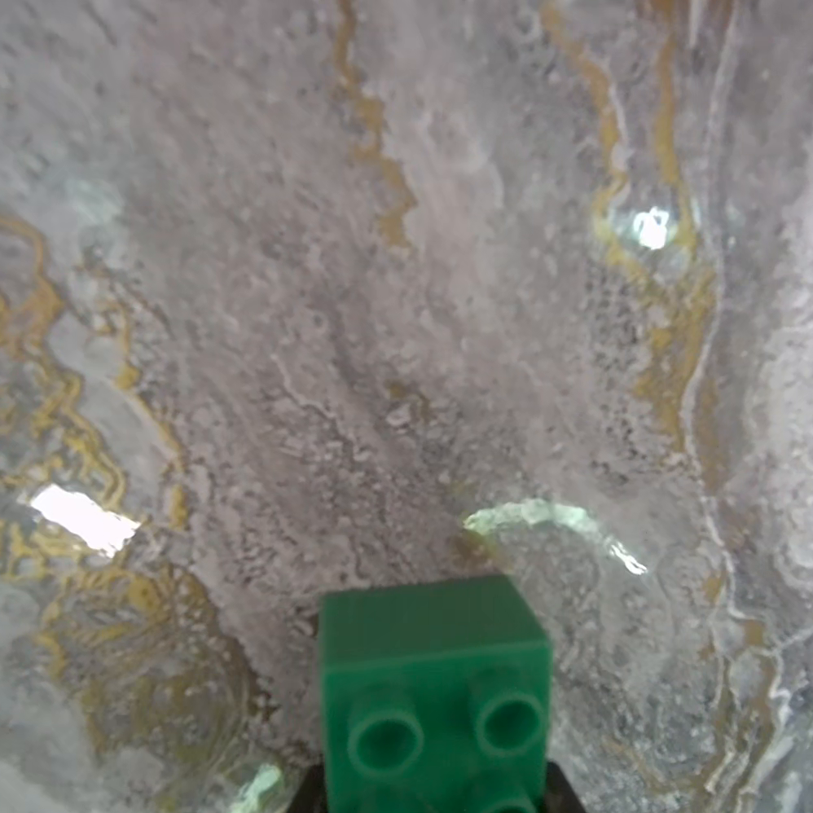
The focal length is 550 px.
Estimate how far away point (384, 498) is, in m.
0.084
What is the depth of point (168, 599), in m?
0.082
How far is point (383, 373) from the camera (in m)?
0.079
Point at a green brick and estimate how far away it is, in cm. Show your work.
Location: (434, 654)
Edges: (327, 779), (544, 774)
Apparent span = √((544 − 327)² + (779 − 774)²) = 217 px
Real span ≈ 3.0 cm
Distance from the camera = focal length × real span / apparent span = 550 × 3.0 / 217 = 7.6 cm
